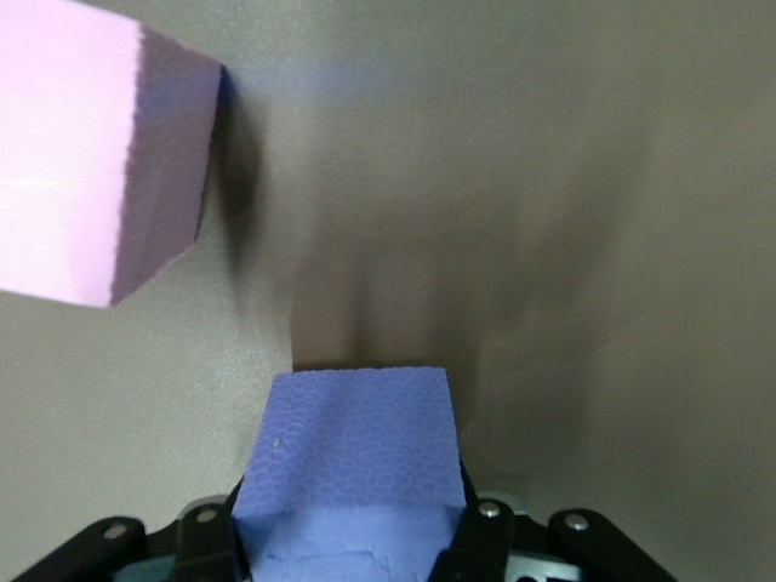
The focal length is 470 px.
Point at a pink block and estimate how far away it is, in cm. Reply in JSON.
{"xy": [109, 103], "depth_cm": 9.0}
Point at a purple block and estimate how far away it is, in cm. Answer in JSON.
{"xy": [352, 494], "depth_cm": 10.9}
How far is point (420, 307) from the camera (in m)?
0.174
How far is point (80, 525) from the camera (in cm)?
19.4
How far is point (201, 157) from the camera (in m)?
0.142
